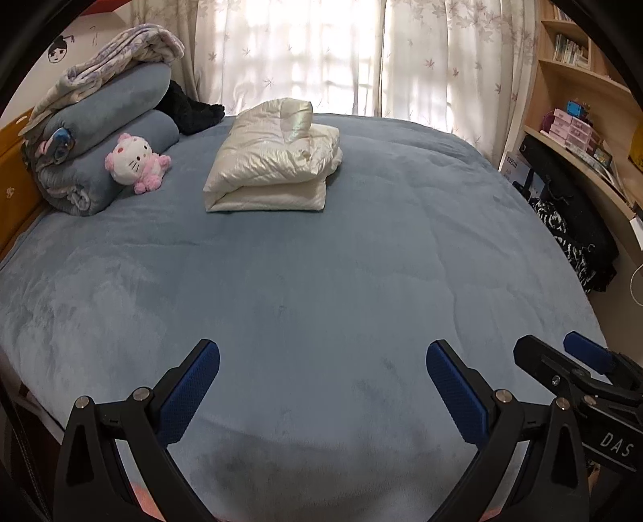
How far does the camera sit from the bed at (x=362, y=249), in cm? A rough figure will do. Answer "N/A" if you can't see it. 43cm
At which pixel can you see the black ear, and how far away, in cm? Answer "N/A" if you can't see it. N/A
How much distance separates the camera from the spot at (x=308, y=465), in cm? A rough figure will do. 21cm
